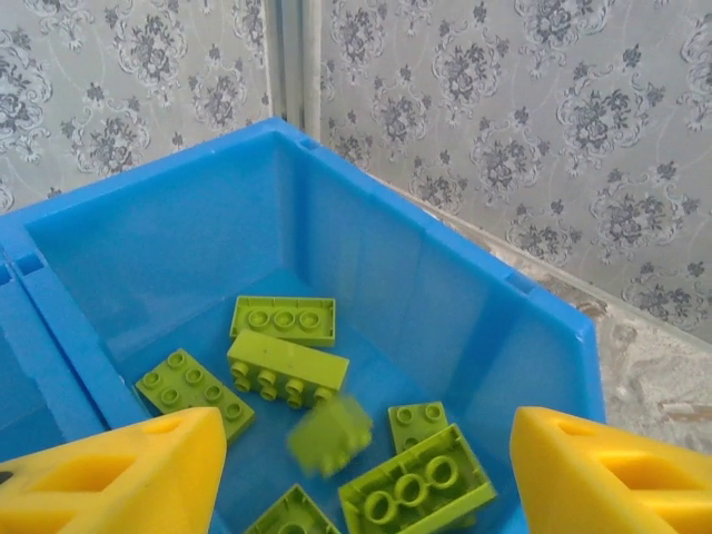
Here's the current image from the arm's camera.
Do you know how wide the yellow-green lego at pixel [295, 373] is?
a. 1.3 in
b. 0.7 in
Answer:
a
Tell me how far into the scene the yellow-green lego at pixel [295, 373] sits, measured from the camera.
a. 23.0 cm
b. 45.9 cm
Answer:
a
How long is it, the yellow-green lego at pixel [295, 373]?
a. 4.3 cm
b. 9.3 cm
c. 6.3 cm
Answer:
c
